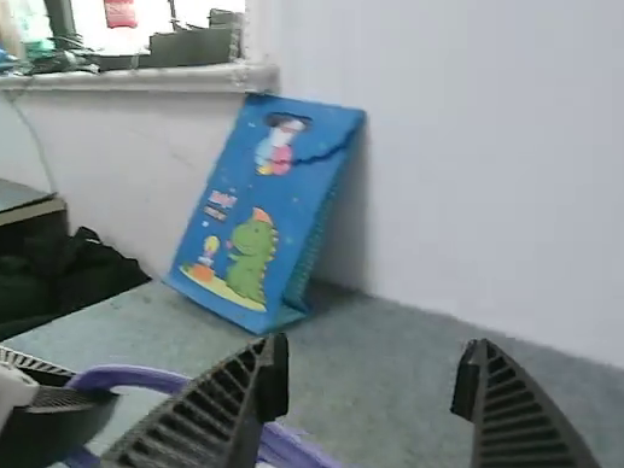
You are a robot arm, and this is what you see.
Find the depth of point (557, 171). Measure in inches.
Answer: About 18.0in.
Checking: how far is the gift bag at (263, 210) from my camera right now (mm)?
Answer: I'd estimate 621mm.
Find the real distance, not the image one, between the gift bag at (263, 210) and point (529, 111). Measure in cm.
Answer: Roughly 29.9cm.
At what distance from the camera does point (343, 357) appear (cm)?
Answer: About 52.4cm.
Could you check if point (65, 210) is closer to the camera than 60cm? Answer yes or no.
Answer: no
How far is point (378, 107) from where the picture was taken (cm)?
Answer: Estimated at 57.6cm.
